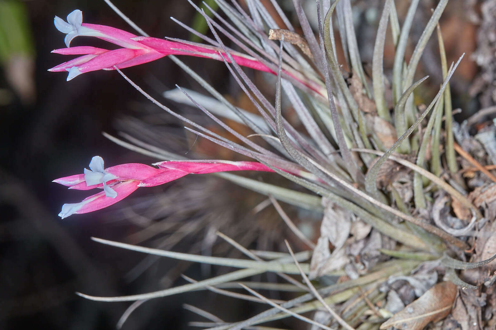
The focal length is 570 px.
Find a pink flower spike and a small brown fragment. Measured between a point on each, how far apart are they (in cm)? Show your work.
Pink flower spike: pixel (143, 52), depth ≈ 16.3 cm
Small brown fragment: pixel (291, 39), depth ≈ 17.0 cm
Difference in the image plane ≈ 4.2 cm
Depth difference = 17.0 − 16.3 = 0.7 cm
Total distance = √(difference in the image plane² + depth difference²) = √(4.2² + 0.7²) = 4.3 cm
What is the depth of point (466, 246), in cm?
18.3
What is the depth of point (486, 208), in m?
0.187
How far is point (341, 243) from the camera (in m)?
0.191
